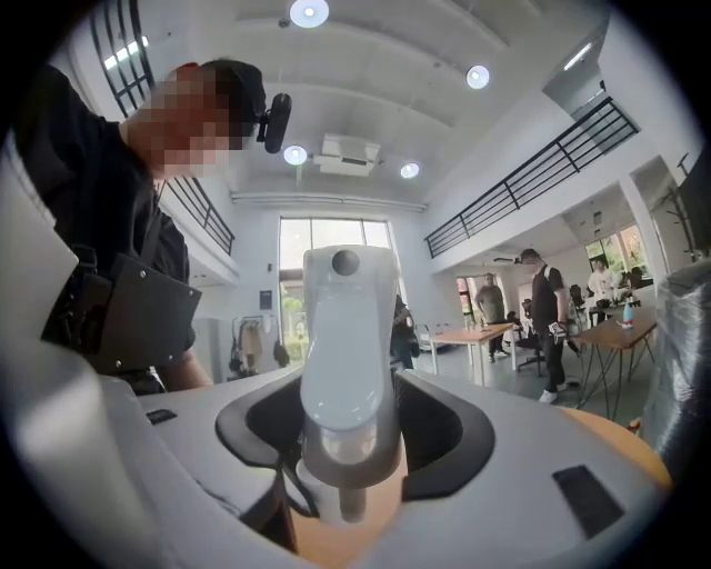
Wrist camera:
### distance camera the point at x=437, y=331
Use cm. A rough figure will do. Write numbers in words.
five hundred seventy-four centimetres

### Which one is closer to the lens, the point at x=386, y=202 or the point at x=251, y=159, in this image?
the point at x=251, y=159

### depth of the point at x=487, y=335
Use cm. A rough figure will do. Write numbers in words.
two hundred nineteen centimetres

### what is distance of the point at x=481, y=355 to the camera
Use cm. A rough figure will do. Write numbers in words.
two hundred ten centimetres

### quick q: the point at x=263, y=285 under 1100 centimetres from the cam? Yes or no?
yes

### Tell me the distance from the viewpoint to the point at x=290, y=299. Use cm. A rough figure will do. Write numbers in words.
five hundred eight centimetres

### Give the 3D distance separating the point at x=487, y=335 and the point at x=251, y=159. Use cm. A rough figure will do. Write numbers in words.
seven hundred sixty-four centimetres

